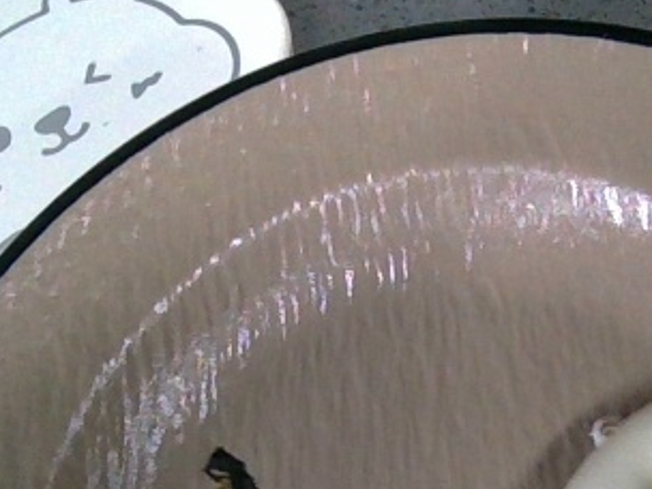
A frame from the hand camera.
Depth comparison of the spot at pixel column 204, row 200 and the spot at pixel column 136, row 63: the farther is the spot at pixel column 136, row 63.
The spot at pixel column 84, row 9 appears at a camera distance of 28.3 cm.
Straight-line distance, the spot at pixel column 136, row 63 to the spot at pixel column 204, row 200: 9.5 cm.
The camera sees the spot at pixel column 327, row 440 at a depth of 17.3 cm.
